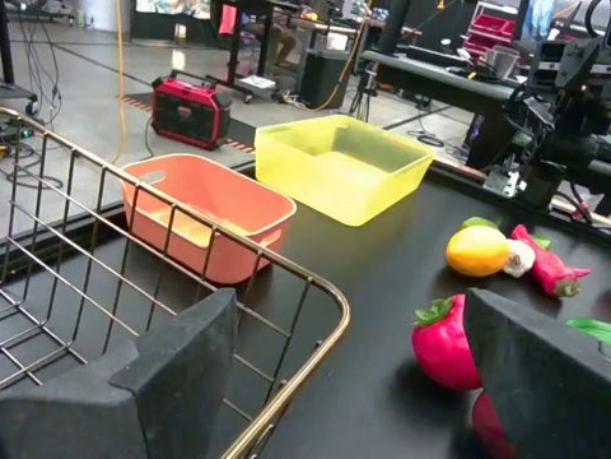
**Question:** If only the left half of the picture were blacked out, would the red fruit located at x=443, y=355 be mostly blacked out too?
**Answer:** No

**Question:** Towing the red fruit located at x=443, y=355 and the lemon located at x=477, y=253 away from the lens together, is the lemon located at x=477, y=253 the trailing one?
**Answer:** No

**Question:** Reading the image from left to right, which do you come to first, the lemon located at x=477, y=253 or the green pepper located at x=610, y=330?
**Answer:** The lemon

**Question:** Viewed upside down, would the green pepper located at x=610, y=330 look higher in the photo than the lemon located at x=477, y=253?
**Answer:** Yes

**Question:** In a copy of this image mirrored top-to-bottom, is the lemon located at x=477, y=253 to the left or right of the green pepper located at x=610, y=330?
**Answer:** Left

